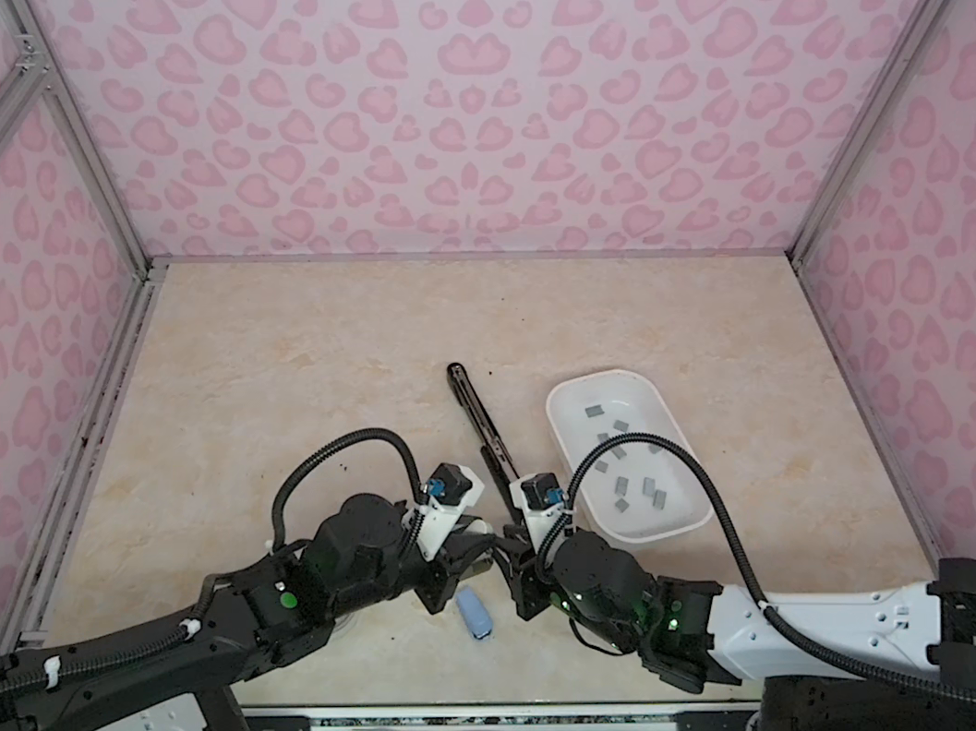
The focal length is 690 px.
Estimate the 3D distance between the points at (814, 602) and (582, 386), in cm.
47.3
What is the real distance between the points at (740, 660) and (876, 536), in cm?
47.2
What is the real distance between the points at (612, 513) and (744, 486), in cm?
19.4
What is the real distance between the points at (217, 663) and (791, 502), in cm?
77.2
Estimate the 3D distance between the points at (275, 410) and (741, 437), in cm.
68.5
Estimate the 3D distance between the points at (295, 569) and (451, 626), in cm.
28.9
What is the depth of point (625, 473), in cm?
96.3
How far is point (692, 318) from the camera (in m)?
1.15
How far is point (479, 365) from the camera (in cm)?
108.7
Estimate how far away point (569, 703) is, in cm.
78.8
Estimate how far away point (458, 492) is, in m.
0.66
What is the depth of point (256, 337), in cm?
112.9
